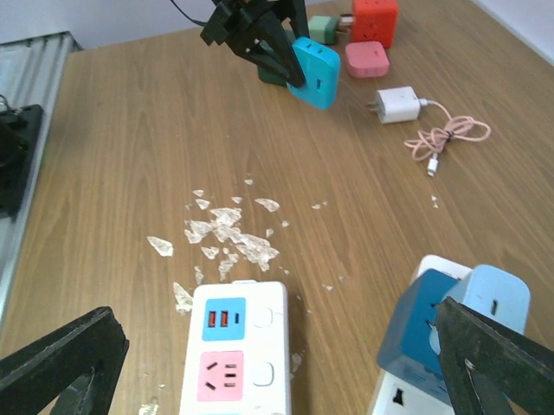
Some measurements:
depth order the spot at pixel x=376, y=179 vs the spot at pixel x=518, y=52 - farther:
spot at pixel x=518, y=52
more remote of the spot at pixel x=409, y=324 and the spot at pixel x=399, y=112:
spot at pixel x=399, y=112
viewer distance to the spot at pixel x=479, y=332 (cm):
7.6
the spot at pixel x=145, y=144 depth estimate (cm):
43.9
the spot at pixel x=409, y=47 depth (cm):
51.3
the spot at pixel x=518, y=52 ↔ the spot at pixel x=409, y=47 distance (cm):
15.0
